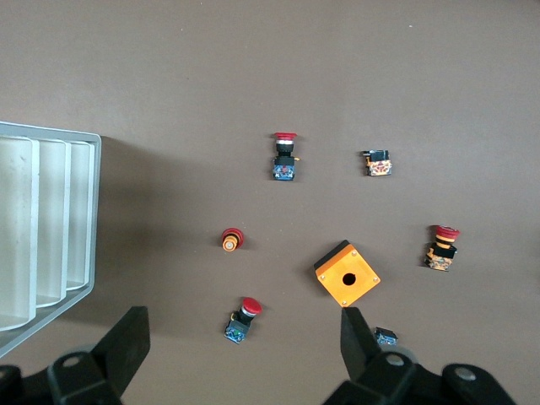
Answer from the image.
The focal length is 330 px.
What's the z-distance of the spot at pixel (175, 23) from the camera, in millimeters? About 535 millimeters.
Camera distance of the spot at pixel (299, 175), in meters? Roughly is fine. About 0.57 meters.
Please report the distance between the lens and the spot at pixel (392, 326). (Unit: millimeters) About 612 millimeters.
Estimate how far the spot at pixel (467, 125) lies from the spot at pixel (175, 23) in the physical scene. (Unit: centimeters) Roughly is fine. About 52 centimeters.
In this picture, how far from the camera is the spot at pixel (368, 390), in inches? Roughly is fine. About 3 inches.
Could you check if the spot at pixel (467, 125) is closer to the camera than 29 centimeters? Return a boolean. False
